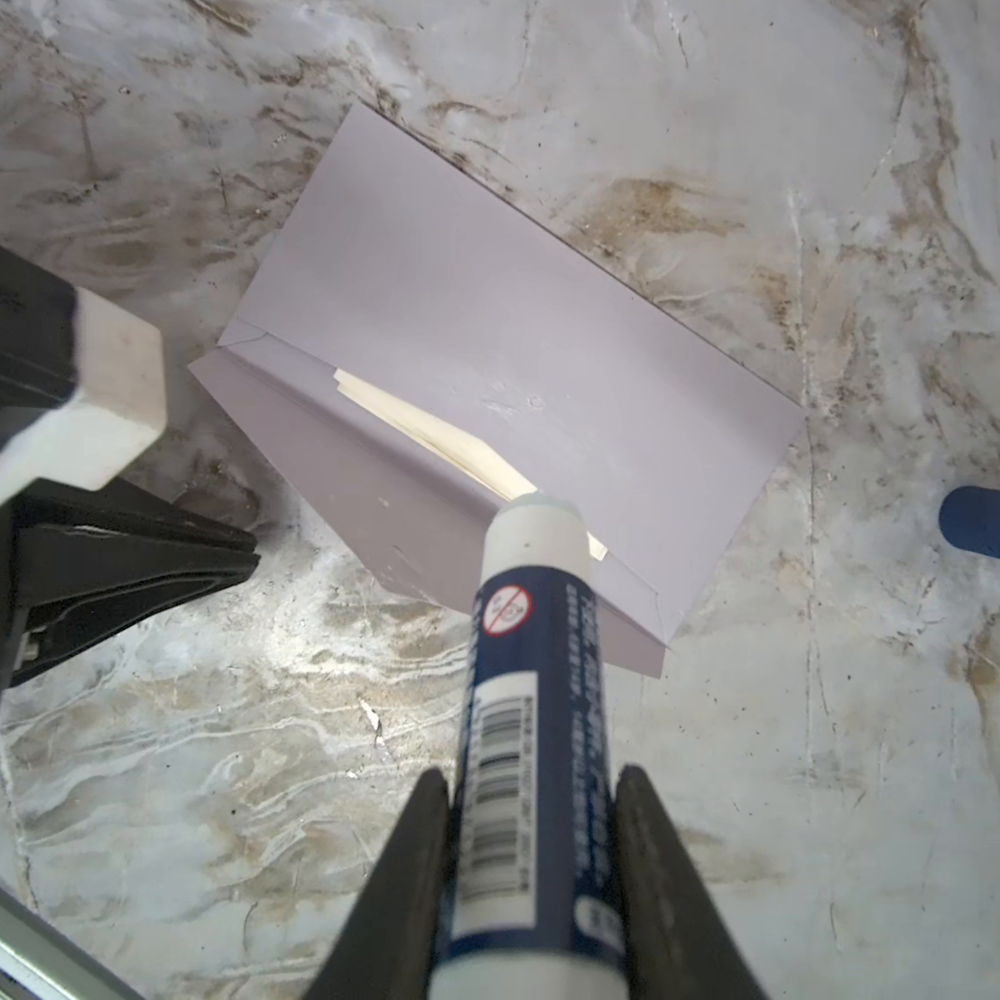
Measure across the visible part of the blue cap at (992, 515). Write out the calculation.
Actual size ~ 2.5 cm
Opposite edges: (982, 555), (999, 489)
Apparent size = sqrt((999 - 982)**2 + (555 - 489)**2) = 68 px
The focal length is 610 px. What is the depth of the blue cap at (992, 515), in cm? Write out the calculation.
Depth = focal length * actual size / apparent size = 610 * 2.5 / 68 = 22.4 cm
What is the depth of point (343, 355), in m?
0.249
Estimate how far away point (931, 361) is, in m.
0.254
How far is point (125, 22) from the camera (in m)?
0.242
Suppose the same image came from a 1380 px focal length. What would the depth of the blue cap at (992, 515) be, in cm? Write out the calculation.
Depth = focal length * actual size / apparent size = 1380 * 2.5 / 68 = 50.7 cm
